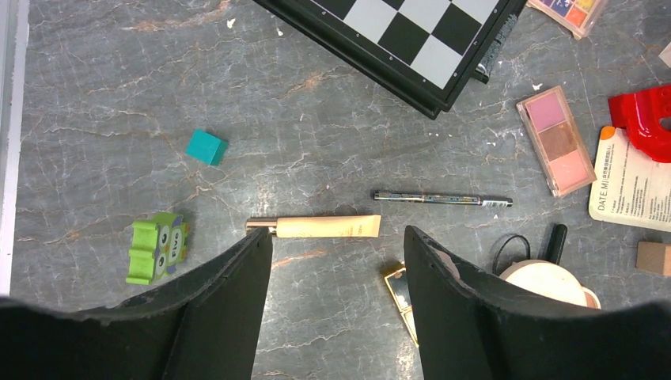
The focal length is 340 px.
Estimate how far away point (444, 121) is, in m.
0.345
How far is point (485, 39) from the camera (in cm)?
30.8
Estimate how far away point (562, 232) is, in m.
0.347
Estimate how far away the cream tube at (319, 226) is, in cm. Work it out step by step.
Actual span ≈ 12.7 cm
Edge pixels: (246, 226), (379, 226)
Span in the image = 379 − 246 = 133 px
Depth = focal length × actual span ÷ span in the image = 340 × 12.7 ÷ 133 = 32.5 cm
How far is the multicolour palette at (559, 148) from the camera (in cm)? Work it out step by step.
Actual span ≈ 10.5 cm
Edge pixels: (538, 95), (576, 189)
Span in the image = √((576 − 538)² + (189 − 95)²) = 101 px
Depth = focal length × actual span ÷ span in the image = 340 × 10.5 ÷ 101 = 35.3 cm
